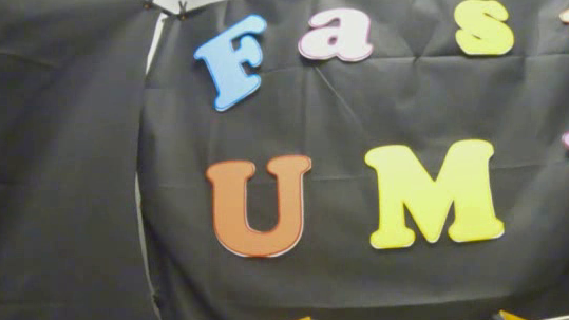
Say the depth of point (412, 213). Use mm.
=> 808 millimeters or so.
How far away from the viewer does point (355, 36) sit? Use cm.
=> Somewhere near 102.7 centimeters.
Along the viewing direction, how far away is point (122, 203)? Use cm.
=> Estimated at 97.9 centimeters.
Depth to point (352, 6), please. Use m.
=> Its depth is about 1.085 meters.
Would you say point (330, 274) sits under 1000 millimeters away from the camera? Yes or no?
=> Yes
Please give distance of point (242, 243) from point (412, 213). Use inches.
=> Looks like 18.2 inches.
